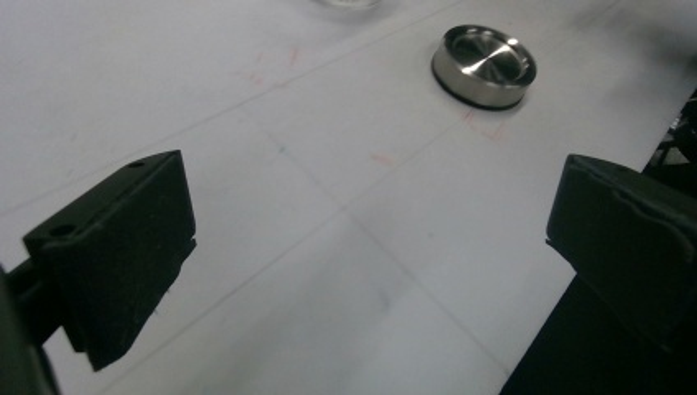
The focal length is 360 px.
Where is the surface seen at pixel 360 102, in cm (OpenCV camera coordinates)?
(0.8, -6.2, 23.2)

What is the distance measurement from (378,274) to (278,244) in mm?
50

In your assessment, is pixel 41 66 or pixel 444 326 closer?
pixel 444 326

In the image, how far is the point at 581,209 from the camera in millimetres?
71

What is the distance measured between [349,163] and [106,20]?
191 millimetres

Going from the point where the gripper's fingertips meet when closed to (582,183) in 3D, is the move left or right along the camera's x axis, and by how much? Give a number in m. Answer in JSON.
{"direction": "right", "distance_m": 0.042}

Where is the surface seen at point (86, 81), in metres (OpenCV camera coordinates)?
(-0.152, -0.067, 0.204)

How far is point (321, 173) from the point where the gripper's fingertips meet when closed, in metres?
0.091

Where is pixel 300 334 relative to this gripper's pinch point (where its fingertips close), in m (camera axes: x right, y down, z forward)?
(-0.025, 0.062, 0.042)

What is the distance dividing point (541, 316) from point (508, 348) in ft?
0.086

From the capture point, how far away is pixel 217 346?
0.142 m

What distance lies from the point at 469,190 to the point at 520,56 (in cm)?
12.6

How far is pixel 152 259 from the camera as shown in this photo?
0.071 metres

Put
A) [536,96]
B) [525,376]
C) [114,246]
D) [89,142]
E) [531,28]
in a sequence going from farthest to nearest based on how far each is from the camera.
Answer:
[531,28], [536,96], [89,142], [525,376], [114,246]

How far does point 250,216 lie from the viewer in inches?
6.91

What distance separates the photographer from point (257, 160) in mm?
194

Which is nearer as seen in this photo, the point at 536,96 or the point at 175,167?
the point at 175,167

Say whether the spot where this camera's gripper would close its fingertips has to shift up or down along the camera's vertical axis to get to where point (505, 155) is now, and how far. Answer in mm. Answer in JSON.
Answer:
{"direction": "up", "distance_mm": 22}

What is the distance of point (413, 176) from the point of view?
0.676 feet

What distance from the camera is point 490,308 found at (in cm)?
17.0

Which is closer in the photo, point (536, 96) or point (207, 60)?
point (207, 60)

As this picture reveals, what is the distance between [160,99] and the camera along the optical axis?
20.6 cm

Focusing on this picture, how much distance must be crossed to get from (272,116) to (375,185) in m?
0.075

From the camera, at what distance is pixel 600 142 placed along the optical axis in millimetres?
253

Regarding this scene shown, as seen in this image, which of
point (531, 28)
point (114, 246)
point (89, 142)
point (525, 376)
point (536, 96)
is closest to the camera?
point (114, 246)

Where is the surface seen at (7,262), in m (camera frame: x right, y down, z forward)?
(-0.140, 0.027, 0.146)

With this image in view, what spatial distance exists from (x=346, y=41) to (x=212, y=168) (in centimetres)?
14.5
